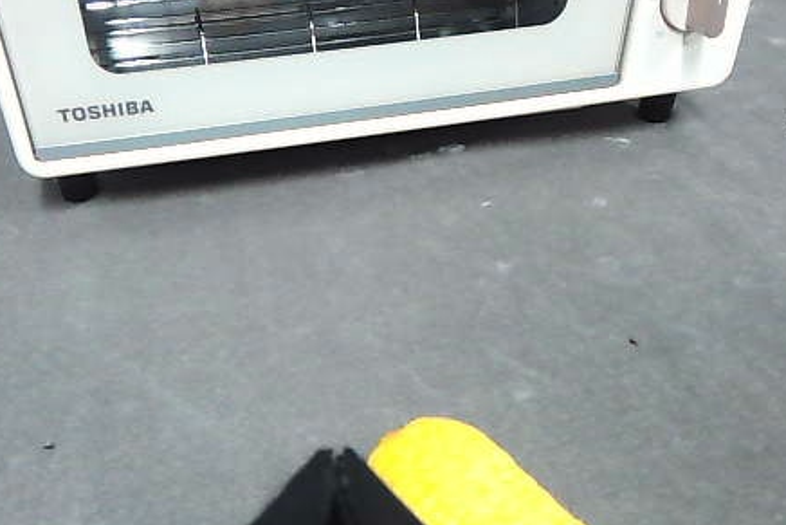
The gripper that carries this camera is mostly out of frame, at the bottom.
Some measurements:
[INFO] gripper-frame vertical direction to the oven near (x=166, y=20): up
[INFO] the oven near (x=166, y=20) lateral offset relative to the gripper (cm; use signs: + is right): -7
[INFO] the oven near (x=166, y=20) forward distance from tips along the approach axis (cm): 27
